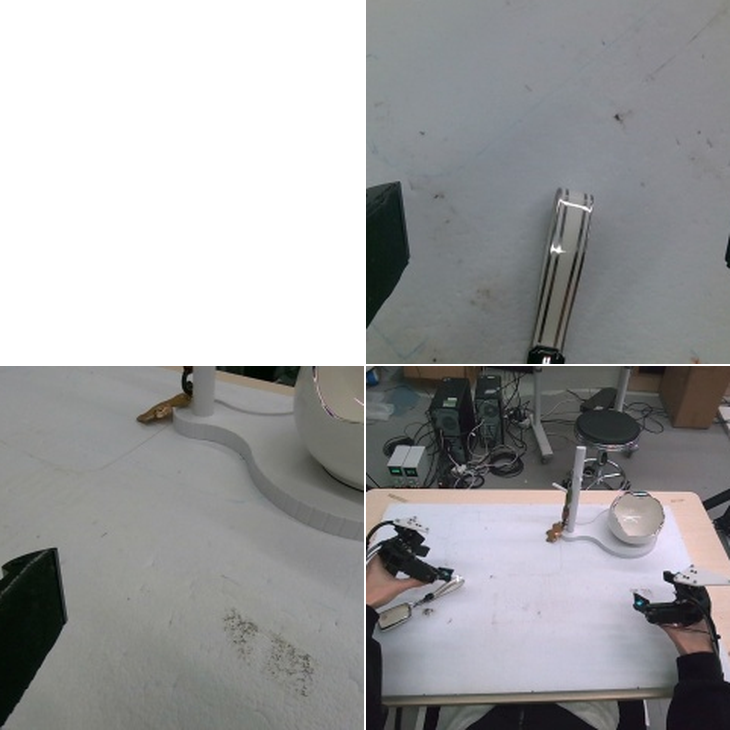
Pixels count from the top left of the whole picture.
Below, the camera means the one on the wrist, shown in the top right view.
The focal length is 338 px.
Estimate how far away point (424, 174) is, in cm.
17.9
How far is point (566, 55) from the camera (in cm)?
21.9
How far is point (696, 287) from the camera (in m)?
0.173
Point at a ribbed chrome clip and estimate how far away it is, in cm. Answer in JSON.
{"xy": [561, 274], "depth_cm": 16.6}
